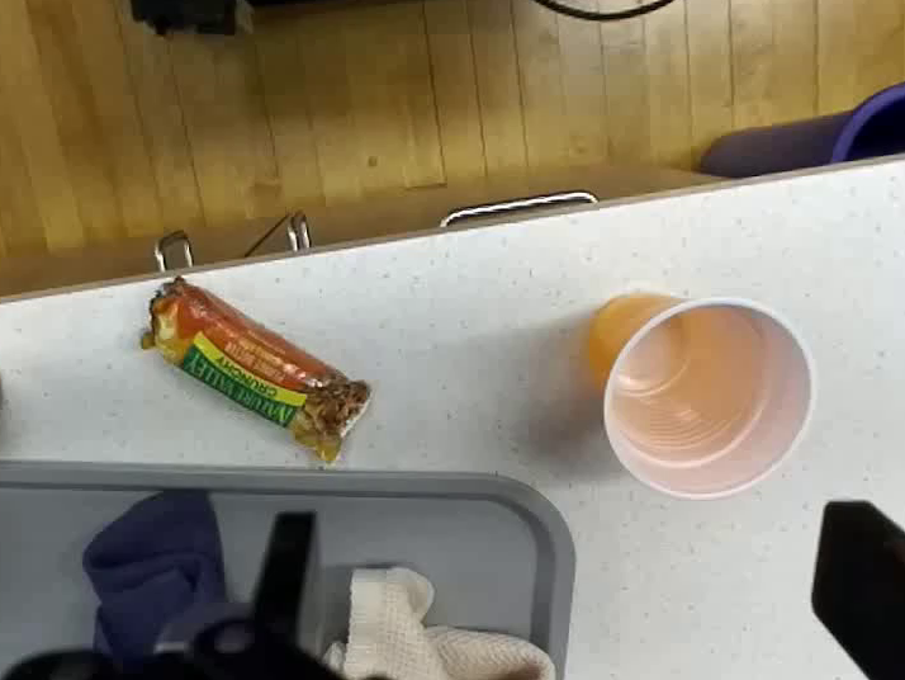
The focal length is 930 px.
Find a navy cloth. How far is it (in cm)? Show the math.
Location: (152, 560)
Edge pixels: (144, 498), (162, 633)
Span in the image = sqrt((162 - 144)^2 + (633 - 498)^2) = 136 px
True span: about 7.6 cm
Depth = focal length * true span / span in the image = 930 * 7.6 / 136 = 52.0 cm
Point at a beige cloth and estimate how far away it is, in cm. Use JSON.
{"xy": [479, 674], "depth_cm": 56.6}
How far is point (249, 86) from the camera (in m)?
1.224
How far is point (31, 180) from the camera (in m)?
1.269
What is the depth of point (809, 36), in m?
1.191
